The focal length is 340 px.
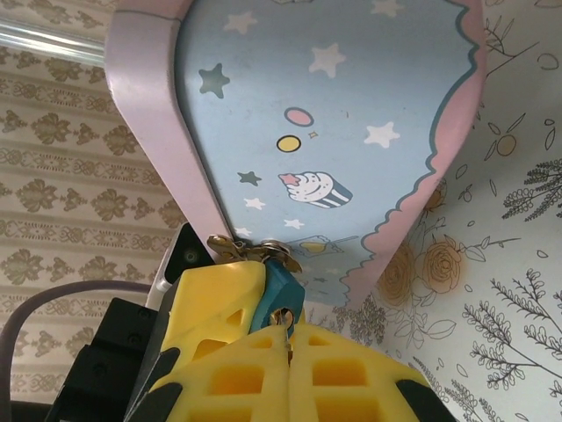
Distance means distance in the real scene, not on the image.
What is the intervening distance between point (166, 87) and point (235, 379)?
0.210 ft

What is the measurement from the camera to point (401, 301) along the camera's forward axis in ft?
0.66

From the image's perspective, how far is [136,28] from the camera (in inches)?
2.71

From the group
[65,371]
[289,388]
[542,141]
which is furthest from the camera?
[65,371]

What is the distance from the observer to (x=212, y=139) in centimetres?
8.5

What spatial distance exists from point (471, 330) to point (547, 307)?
0.04m

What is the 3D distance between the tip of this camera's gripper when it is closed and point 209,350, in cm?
3.1

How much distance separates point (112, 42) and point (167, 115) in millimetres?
18

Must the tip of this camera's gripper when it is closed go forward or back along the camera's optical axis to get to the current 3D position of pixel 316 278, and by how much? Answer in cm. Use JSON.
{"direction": "forward", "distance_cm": 6.1}

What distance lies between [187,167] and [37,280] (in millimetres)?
741

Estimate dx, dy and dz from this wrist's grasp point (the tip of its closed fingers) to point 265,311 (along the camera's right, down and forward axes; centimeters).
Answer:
(-0.7, -0.4, 1.4)

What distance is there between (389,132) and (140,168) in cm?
74.9

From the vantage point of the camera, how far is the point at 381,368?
0.219ft

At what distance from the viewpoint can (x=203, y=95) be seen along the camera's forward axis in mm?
75

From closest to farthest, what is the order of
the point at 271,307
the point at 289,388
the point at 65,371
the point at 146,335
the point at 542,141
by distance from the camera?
the point at 289,388
the point at 271,307
the point at 542,141
the point at 146,335
the point at 65,371

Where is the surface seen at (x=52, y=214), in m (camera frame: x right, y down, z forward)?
(-0.465, 0.008, 0.683)

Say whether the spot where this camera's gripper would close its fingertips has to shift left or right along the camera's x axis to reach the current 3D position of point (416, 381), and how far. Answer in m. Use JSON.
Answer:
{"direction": "right", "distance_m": 0.023}

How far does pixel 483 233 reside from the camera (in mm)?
152

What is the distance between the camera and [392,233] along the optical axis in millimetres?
113

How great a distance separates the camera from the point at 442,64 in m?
0.07

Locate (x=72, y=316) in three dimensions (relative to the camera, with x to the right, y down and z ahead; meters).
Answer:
(-0.417, 0.209, 0.670)

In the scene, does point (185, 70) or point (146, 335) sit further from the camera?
point (146, 335)

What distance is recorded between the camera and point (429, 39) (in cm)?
6.4

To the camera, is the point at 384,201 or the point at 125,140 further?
the point at 125,140

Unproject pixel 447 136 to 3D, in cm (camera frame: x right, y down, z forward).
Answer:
(3.6, -1.6, 7.5)

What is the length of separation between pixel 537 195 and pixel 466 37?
9.6cm

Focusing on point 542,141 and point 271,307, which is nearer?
point 271,307
